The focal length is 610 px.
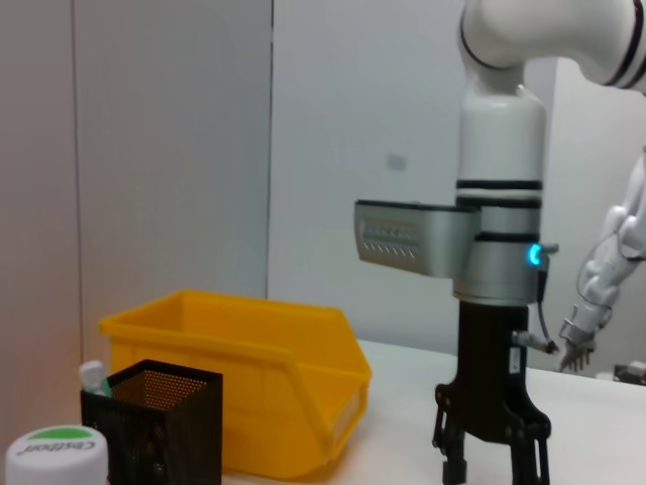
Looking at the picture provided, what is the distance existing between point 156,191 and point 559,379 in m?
0.540

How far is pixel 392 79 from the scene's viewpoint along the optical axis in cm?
87.2

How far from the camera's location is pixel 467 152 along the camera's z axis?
41.6cm

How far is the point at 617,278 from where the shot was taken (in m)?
1.796

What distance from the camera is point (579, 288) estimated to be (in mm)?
1900

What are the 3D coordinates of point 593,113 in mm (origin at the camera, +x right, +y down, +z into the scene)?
(1044, -497, 2345)

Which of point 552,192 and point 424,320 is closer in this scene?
point 424,320

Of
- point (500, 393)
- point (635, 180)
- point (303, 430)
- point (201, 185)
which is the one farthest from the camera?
point (635, 180)

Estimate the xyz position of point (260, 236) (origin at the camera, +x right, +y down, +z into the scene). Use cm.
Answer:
(-8.5, -1.3, 94.0)

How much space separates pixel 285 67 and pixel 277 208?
211 mm

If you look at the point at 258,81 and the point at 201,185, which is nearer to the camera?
the point at 201,185

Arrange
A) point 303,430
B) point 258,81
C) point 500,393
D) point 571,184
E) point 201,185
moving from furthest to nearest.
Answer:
point 571,184, point 258,81, point 201,185, point 303,430, point 500,393

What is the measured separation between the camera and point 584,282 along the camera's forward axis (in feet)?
6.197

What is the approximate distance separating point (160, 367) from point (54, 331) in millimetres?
151

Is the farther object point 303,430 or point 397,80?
point 397,80

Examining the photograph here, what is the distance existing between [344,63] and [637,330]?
2.004m

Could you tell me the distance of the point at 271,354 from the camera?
1.599 feet

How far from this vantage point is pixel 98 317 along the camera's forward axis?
0.618m

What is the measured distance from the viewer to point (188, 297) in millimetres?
657

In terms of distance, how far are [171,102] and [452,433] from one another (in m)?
0.466

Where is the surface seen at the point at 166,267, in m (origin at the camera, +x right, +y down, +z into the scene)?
(-0.175, 0.026, 0.717)

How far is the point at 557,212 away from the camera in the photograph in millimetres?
2431

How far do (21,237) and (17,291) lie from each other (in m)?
0.045
